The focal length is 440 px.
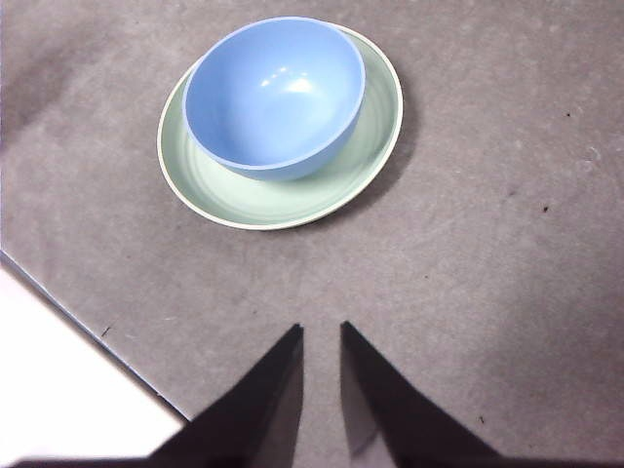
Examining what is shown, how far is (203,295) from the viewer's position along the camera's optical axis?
13.01 inches

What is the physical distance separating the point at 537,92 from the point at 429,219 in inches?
5.50

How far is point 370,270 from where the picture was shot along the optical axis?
0.314 meters

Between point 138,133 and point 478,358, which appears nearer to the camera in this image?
point 478,358

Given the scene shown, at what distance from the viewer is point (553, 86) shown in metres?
0.348

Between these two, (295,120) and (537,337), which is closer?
(537,337)

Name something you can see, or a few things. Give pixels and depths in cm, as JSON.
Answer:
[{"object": "bowl", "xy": [274, 93], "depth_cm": 37.8}]

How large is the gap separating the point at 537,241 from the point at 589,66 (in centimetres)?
15.9

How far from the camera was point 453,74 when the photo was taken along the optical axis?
0.369 m

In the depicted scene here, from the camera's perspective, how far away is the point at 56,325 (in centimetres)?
34.1

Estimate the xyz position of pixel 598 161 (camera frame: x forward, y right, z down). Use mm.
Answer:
(318, 200, -51)

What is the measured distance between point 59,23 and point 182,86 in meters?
0.225

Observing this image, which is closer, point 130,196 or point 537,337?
point 537,337

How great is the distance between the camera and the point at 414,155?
345mm

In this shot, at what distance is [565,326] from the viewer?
0.914 feet

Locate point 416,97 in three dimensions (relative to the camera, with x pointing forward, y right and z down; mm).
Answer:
(366, 81, -112)

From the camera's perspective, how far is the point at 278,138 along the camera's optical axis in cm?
36.5

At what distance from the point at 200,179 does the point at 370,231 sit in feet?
0.481
